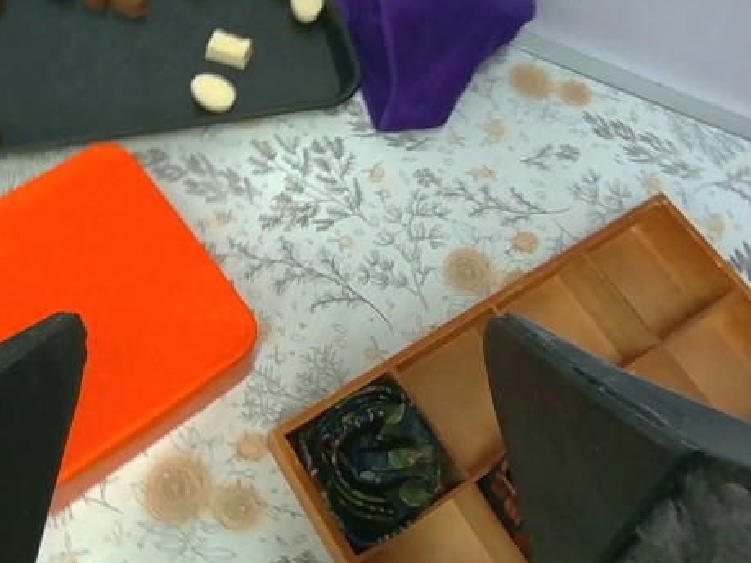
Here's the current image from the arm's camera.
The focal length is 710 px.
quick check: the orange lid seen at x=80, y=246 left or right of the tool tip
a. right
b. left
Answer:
b
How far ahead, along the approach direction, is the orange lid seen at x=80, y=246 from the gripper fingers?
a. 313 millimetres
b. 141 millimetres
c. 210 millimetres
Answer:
c
